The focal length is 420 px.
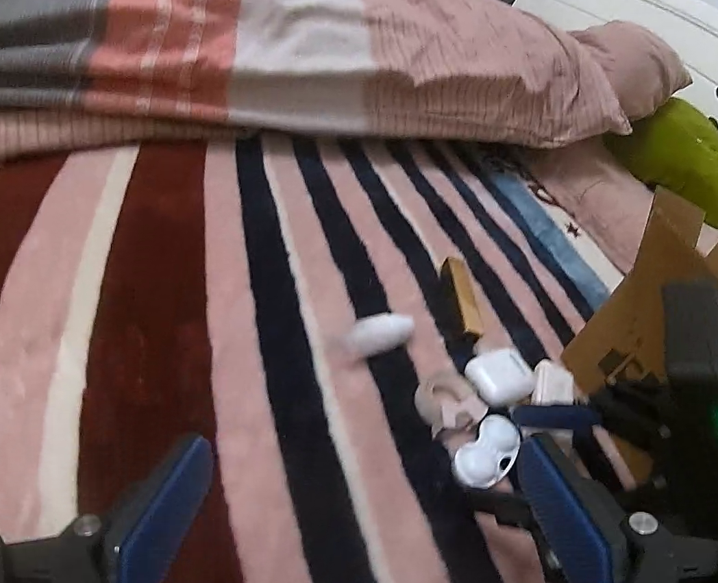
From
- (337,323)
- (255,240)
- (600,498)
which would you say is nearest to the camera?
(600,498)

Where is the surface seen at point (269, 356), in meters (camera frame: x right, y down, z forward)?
(-0.055, 0.039, 0.252)

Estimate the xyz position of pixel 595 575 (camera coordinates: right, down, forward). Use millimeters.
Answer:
(45, 54, 57)

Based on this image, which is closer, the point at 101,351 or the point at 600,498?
the point at 600,498

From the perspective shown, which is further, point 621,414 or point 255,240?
point 255,240

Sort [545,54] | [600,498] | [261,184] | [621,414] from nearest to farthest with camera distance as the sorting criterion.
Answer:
[600,498] → [621,414] → [261,184] → [545,54]

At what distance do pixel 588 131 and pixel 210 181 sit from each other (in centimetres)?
53.9

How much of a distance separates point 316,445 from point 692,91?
1115 mm

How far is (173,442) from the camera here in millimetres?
190

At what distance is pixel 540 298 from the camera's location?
40.5 centimetres

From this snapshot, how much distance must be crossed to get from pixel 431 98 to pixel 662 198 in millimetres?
322

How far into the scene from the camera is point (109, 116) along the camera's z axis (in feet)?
1.14

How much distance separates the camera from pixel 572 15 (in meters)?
1.00

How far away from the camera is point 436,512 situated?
208 mm

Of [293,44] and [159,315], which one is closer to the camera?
[159,315]

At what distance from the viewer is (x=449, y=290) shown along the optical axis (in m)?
0.35

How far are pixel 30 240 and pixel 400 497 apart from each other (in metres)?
0.32

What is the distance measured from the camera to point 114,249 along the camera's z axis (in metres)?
0.27

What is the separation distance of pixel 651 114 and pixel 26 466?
969 mm

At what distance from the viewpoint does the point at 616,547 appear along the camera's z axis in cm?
5.8

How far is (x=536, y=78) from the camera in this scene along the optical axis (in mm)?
526

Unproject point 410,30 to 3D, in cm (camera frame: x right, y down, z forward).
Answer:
(6.6, -34.4, 47.3)

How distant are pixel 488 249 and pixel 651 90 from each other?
0.52 m
